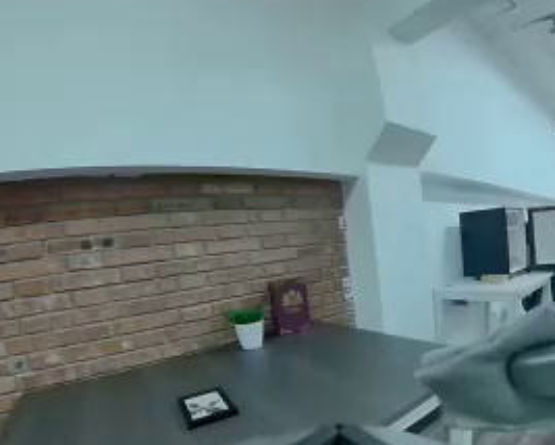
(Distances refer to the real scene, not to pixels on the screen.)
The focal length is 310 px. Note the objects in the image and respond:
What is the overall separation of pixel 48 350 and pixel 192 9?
1334mm

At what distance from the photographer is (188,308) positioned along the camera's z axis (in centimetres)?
114.5

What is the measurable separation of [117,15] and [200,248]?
36.02 inches

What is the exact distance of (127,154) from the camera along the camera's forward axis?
99.4 centimetres

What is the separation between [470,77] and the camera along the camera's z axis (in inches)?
86.41

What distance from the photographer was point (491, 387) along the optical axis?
0.143 meters

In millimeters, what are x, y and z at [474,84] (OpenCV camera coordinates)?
(1574, -1202, 2212)

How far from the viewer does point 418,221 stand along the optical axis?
152.7 cm

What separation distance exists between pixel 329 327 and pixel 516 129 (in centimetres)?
283.0

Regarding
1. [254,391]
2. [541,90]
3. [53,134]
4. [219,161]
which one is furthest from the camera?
[541,90]

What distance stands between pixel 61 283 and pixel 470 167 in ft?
7.808

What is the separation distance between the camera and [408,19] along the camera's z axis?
131.2 centimetres

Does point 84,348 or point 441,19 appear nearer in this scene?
point 84,348

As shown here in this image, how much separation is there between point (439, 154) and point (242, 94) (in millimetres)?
1275

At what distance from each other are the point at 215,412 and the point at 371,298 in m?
0.981

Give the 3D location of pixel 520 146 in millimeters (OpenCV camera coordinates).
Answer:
(2346, -832, 2533)

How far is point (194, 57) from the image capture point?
1.135m

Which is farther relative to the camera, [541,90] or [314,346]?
[541,90]

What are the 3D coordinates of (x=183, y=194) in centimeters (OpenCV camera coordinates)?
(-35.6, -11.0, 120.4)

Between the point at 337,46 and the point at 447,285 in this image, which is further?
the point at 447,285

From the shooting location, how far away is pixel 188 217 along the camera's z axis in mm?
1201

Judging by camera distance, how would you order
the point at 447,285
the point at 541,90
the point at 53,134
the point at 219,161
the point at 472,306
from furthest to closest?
the point at 541,90
the point at 472,306
the point at 447,285
the point at 219,161
the point at 53,134

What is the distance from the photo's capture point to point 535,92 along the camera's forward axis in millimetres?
3063
